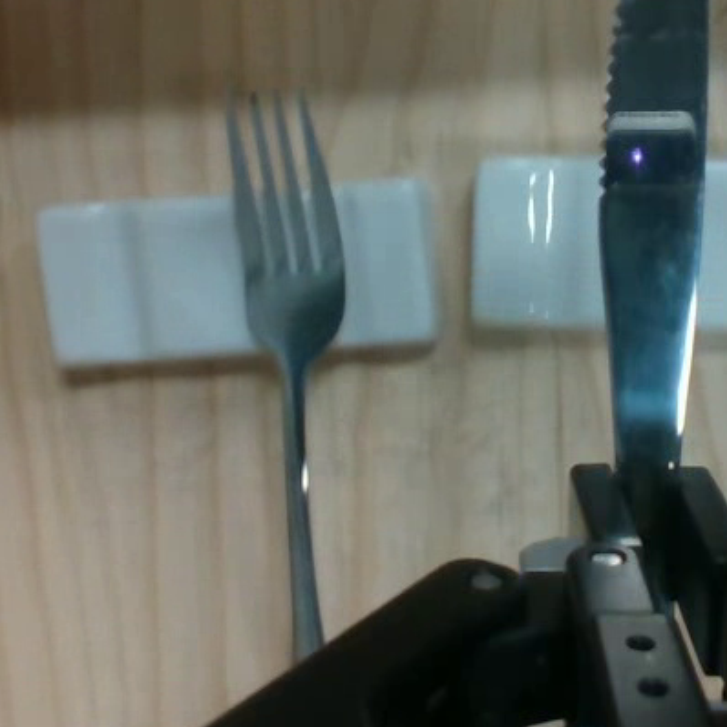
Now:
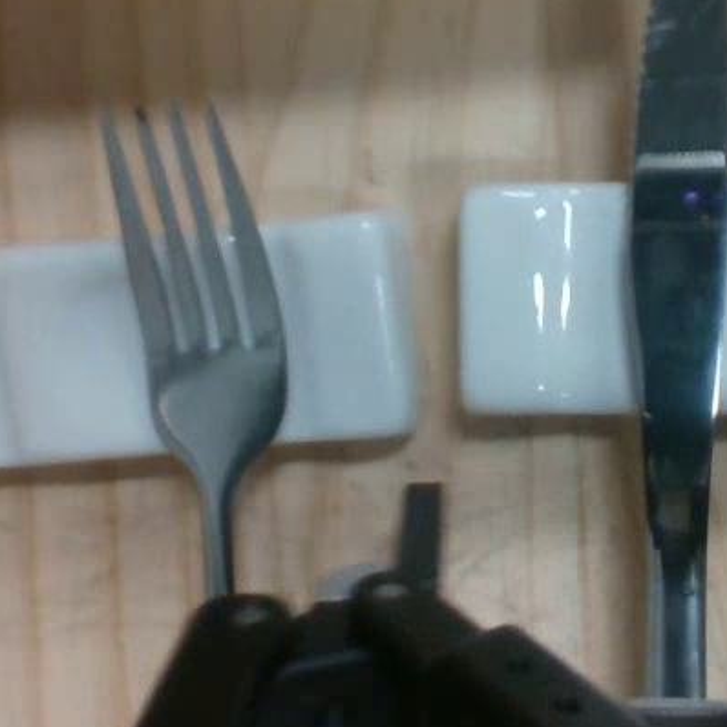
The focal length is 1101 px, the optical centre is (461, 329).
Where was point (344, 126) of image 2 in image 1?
[391, 116]
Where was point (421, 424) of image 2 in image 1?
[441, 337]
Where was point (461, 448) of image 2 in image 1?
[470, 355]
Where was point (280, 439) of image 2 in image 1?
[338, 343]
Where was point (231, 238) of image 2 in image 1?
[309, 193]
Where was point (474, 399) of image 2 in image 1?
[481, 316]
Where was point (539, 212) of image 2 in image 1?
[532, 179]
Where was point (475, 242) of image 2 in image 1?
[485, 200]
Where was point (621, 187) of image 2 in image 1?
[592, 160]
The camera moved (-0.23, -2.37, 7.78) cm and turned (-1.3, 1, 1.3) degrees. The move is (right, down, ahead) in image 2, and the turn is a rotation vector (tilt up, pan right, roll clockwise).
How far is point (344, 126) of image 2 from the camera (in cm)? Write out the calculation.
Same point in image 1: (391, 116)
Lens distortion: small
With the camera's turn undone = (391, 116) rotated by (1.3, -1, -1.3) degrees = (366, 92)
Disparity in y = 92 - 126 = -34 px
Pixels from centre = 92 - 329 = -237 px
Depth = (focal length × move down - pixels from centre × move ahead) / disparity = (1101 × (-2.37) - (-237) × 7.78) / (-34) = (-2609.37 - (-1843.86)) / (-34) = -765.51 / (-34) = 22.5 cm
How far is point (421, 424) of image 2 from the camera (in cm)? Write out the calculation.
Same point in image 1: (441, 337)
Lens distortion: small
With the camera's turn undone = (441, 337) rotated by (1.3, -1, -1.3) degrees = (422, 313)
Disparity in y = 313 - 424 = -111 px
Pixels from centre = 313 - 329 = -16 px
Depth = (focal length × move down - pixels from centre × move ahead) / disparity = (1101 × (-2.37) - (-16) × 7.78) / (-111) = (-2609.37 - (-124.48)) / (-111) = -2484.89 / (-111) = 22.4 cm
